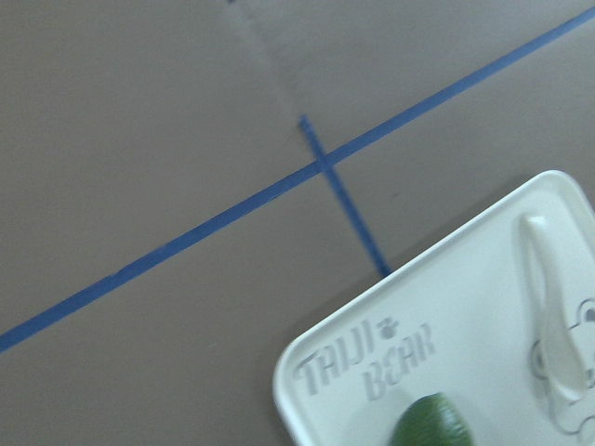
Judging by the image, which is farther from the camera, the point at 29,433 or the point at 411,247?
the point at 411,247

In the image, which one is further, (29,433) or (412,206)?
(412,206)

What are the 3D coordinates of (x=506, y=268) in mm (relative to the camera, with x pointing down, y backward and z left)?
(36, -359, -173)

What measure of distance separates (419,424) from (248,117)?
25.4 centimetres

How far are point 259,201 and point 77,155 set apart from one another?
0.126 metres

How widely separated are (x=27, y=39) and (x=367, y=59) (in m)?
0.252

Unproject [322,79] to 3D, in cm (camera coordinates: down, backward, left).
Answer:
(-11.7, -34.5, -1.9)

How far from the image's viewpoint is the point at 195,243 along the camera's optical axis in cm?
30.1

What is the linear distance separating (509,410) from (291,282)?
0.203 metres

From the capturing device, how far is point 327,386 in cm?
30.6

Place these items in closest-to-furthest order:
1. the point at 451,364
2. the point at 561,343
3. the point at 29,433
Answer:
the point at 29,433 < the point at 451,364 < the point at 561,343

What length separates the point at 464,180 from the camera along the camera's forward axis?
1.199 feet

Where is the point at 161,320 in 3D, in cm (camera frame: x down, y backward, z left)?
(6.3, -28.8, 9.1)

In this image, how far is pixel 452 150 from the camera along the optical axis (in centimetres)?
36.7

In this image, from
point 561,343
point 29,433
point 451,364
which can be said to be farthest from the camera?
point 561,343

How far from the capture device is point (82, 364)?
272mm

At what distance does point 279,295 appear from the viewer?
0.310 m

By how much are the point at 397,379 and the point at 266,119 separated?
21.8 cm

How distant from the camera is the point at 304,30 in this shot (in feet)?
1.143

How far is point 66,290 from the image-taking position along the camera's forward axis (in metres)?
0.276

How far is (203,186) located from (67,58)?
128 mm

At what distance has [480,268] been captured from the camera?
0.353 metres

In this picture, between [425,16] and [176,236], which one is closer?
[176,236]
